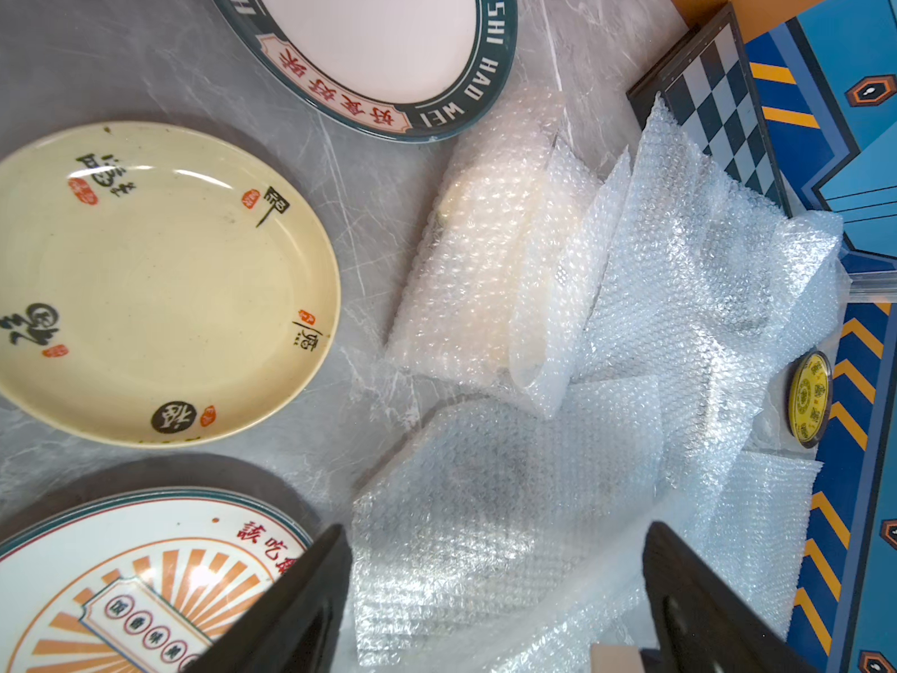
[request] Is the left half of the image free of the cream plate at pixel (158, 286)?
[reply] no
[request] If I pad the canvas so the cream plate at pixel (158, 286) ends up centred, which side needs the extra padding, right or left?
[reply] left
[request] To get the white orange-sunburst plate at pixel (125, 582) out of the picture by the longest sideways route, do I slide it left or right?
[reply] right
